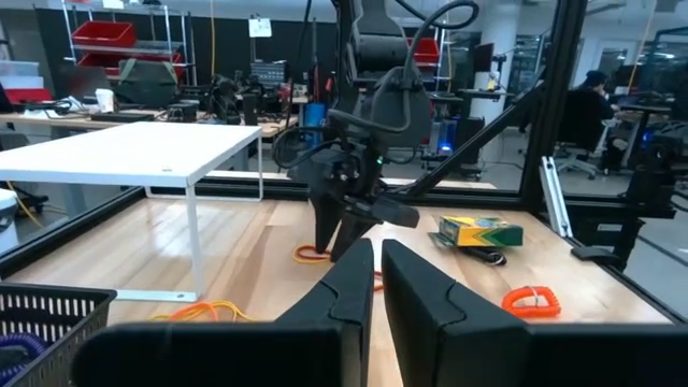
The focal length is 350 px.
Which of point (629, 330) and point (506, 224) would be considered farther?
point (506, 224)

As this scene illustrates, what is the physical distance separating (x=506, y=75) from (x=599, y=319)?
393.3 centimetres

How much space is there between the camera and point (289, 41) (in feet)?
12.703

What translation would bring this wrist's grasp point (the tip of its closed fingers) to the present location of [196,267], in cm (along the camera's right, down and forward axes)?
(-16.3, 5.2, 24.1)

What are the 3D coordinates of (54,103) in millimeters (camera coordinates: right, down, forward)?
(-1750, -555, 2059)

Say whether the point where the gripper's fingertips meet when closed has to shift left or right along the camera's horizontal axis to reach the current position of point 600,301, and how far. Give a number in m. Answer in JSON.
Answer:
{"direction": "right", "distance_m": 0.280}

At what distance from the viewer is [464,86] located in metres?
3.646

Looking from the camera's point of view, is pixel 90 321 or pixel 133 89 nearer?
pixel 90 321

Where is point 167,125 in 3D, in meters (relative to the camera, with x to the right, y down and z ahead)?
(-0.301, -0.120, 0.580)

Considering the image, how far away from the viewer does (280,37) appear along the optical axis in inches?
151.92

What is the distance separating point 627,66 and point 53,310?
496.5cm

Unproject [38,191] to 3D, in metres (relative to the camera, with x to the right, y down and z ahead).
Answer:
(-2.333, -0.035, 2.601)

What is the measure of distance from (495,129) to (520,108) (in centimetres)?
5.6

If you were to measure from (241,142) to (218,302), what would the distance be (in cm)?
22.8

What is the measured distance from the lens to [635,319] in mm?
364

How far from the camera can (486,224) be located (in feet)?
1.682

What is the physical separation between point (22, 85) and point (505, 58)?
384.0 centimetres

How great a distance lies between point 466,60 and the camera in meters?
3.601

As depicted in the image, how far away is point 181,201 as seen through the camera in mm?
628

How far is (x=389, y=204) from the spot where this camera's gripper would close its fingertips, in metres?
0.263

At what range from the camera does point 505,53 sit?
3.658m

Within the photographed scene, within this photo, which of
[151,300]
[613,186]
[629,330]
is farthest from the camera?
[613,186]

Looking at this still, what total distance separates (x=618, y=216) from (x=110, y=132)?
34.74 inches

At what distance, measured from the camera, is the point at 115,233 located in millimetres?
497

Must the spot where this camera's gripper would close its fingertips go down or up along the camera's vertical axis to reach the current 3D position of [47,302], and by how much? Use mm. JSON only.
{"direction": "down", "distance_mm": 68}

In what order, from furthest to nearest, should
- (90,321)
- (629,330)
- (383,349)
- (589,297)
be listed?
(589,297) > (383,349) > (90,321) > (629,330)

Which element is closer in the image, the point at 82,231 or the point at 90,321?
the point at 90,321
